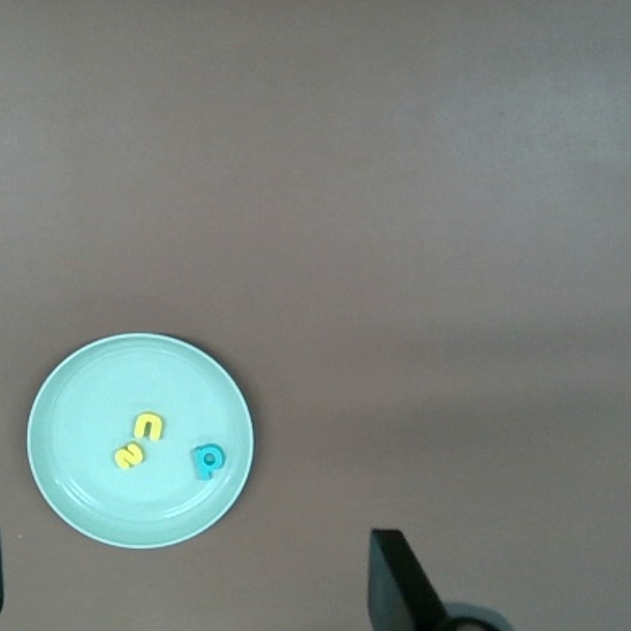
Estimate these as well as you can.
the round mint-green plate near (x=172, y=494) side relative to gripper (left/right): left
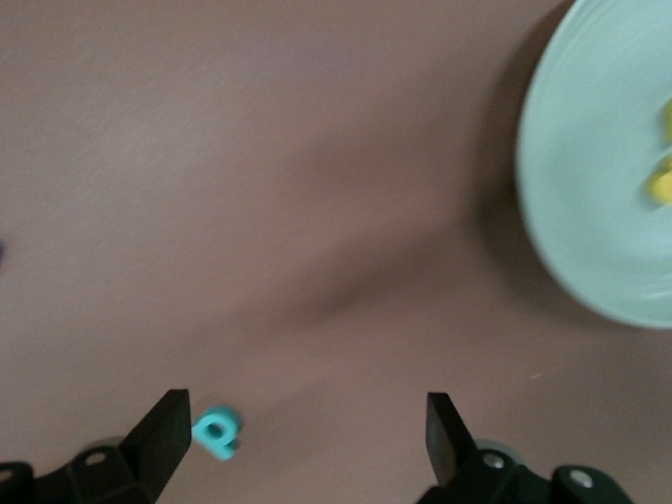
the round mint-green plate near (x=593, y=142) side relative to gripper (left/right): right
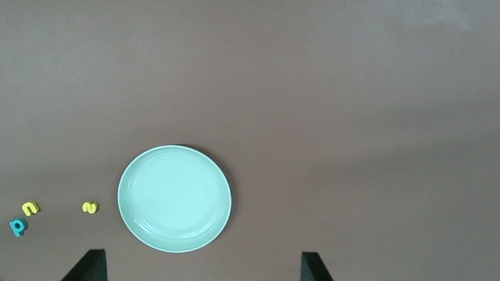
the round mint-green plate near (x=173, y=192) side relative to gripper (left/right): left
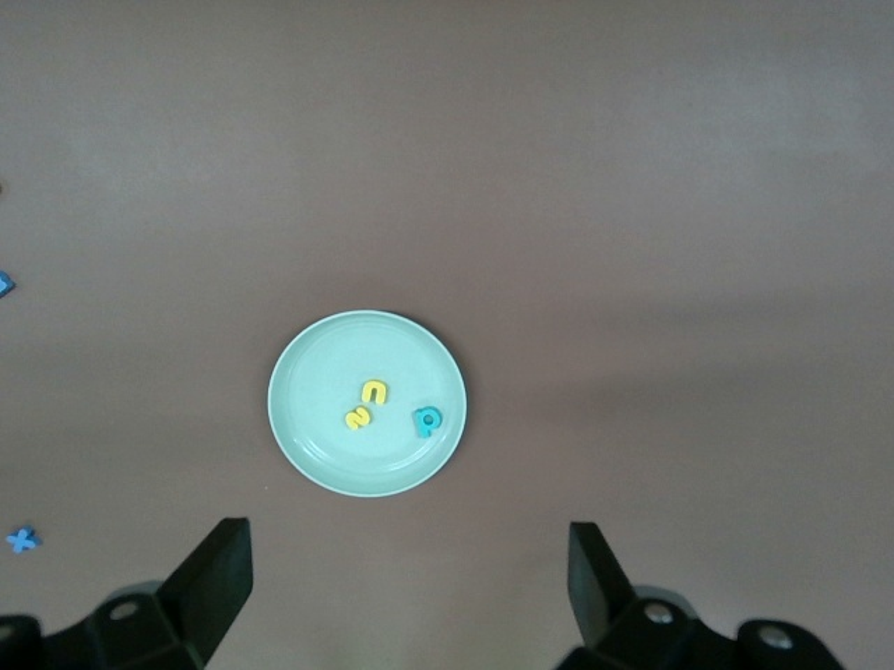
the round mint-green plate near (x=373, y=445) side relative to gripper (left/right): left
